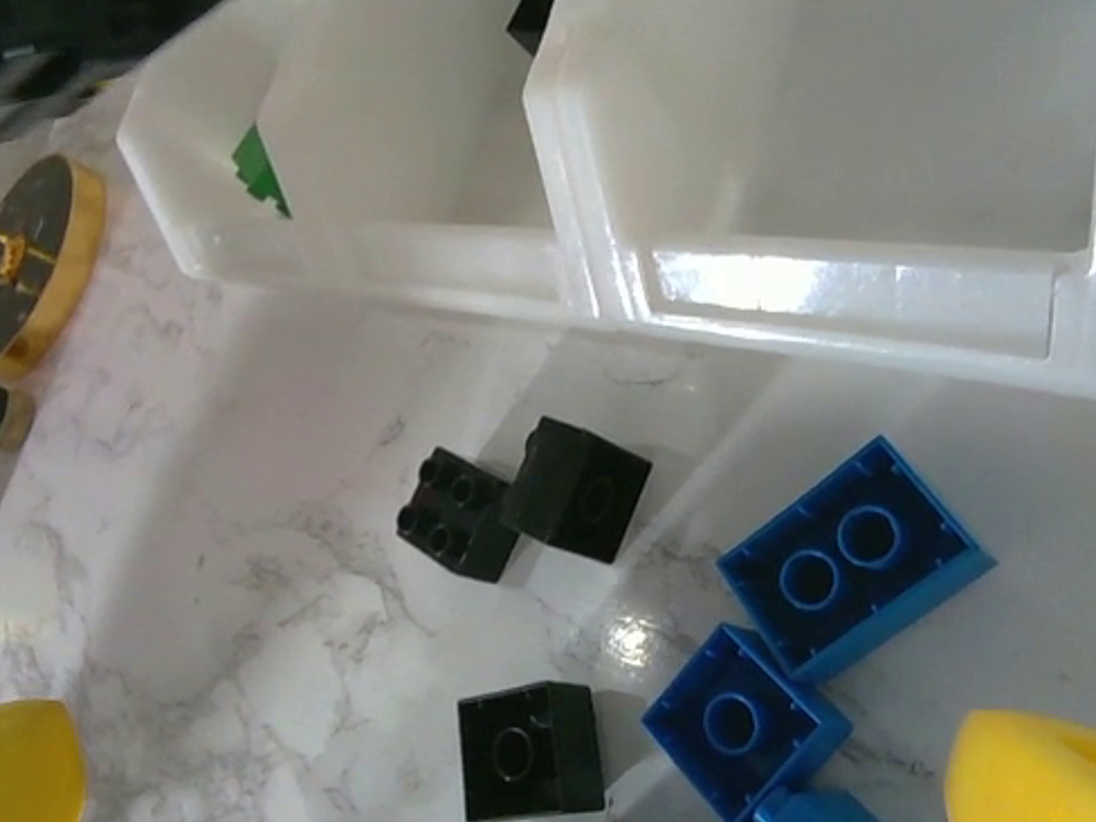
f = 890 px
Is the blue brick at (x=865, y=551)'s width bigger than 0.025 meters?
Answer: Yep.
distance from camera to the blue lego at (x=746, y=731)? In metres, please.
Answer: 0.200
What is the depth value of the blue brick at (x=865, y=551)? In metres, please.
Answer: 0.193
